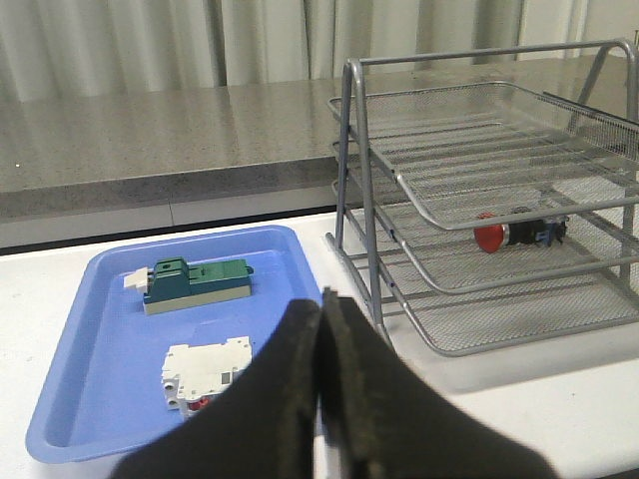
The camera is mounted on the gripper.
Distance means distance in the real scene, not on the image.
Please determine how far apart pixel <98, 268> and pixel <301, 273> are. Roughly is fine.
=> 25 centimeters
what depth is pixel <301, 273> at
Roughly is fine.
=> 57 centimeters
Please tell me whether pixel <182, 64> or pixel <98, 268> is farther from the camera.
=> pixel <182, 64>
